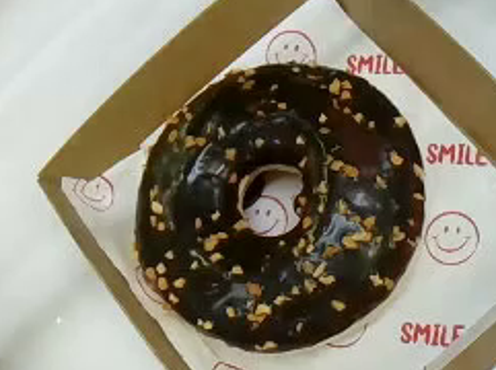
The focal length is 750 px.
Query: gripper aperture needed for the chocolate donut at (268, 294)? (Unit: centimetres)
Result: 8.8 centimetres
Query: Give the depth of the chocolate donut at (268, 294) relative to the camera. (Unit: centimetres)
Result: 21.1 centimetres
